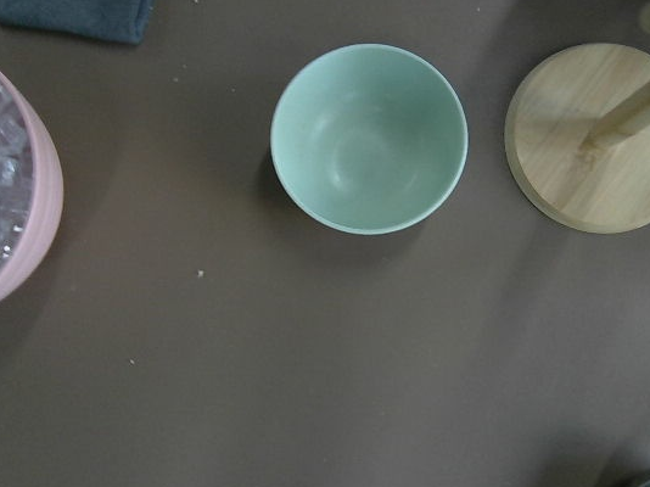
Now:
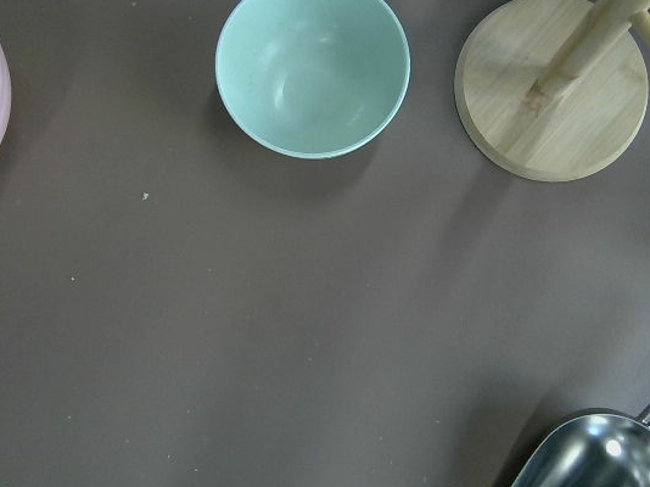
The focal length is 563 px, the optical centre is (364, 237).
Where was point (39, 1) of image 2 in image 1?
[79, 81]
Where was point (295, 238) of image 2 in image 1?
[355, 307]
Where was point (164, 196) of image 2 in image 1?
[222, 273]
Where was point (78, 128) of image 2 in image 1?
[129, 209]
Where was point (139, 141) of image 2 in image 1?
[192, 218]
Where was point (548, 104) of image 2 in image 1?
[602, 156]
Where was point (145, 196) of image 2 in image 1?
[200, 274]
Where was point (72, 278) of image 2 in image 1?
[135, 361]
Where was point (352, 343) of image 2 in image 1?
[420, 410]
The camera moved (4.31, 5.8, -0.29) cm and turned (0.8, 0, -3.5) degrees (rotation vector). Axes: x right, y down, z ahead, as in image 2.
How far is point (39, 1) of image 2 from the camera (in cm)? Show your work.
In image 1: (79, 81)
Lens distortion: small
With the camera's turn undone = (79, 81) rotated by (-0.8, 0, 3.5) degrees = (90, 72)
Disparity in y = 72 − 1 = 71 px
Pixels from centre = 72 − 237 = -165 px
Depth = (focal length × move down − pixels from centre × move ahead) / disparity = (563 × 5.8 − (-165) × (-0.29)) / 71 = (3265.4 − 47.85) / 71 = 3217.55 / 71 = 45.3 cm
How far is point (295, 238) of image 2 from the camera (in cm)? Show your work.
In image 1: (355, 307)
Lens distortion: small
With the camera's turn undone = (355, 307) rotated by (-0.8, 0, 3.5) degrees = (350, 314)
Disparity in y = 314 − 238 = 76 px
Pixels from centre = 314 − 237 = 77 px
Depth = (focal length × move down − pixels from centre × move ahead) / disparity = (563 × 5.8 − 77 × (-0.29)) / 76 = (3265.4 − (-22.33)) / 76 = 3287.73 / 76 = 43.3 cm
